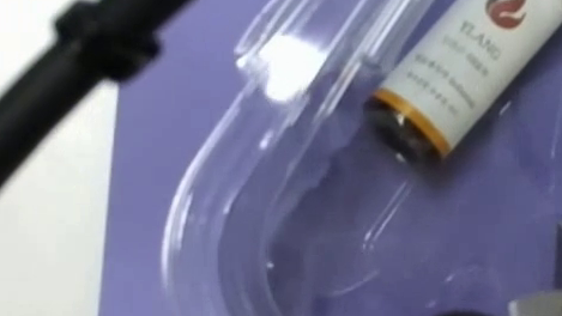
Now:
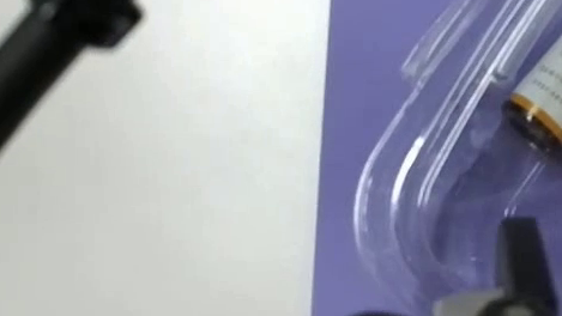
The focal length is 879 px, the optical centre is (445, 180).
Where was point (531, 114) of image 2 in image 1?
[403, 116]
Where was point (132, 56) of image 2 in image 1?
out of view
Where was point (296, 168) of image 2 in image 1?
[77, 178]
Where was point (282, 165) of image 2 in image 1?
[56, 174]
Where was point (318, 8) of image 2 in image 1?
out of view
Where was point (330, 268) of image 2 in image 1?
out of view
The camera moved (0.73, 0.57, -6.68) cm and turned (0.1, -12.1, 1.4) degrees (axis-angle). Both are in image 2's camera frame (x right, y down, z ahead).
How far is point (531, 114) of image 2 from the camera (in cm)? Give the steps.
In image 1: (403, 116)
Lens distortion: small
Without the rotation = (403, 116) rotated by (-0.1, 12.1, -1.4) degrees = (588, 116)
Shift in x = 588 - 531 = 57 px
Pixels from centre = 588 - 445 = 143 px
Depth = (focal length * move right - pixels from centre * move ahead) / shift = (879 * 0.73 - 143 * (-6.68)) / 57 = (641.67 - (-955.24)) / 57 = 1596.91 / 57 = 28.0 cm
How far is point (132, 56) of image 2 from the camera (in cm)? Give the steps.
In image 1: out of view, so can't triangulate
Depth ~ 29.9 cm
